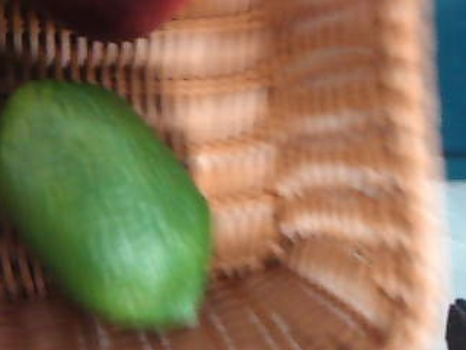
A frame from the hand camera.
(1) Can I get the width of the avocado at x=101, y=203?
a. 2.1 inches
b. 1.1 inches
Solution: a
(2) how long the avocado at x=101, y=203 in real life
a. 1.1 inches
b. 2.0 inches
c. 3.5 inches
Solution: c
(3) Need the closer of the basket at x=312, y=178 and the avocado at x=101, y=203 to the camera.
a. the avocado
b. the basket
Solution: a
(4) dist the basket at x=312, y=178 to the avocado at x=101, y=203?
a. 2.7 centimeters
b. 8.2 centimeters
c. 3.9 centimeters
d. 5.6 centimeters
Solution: b
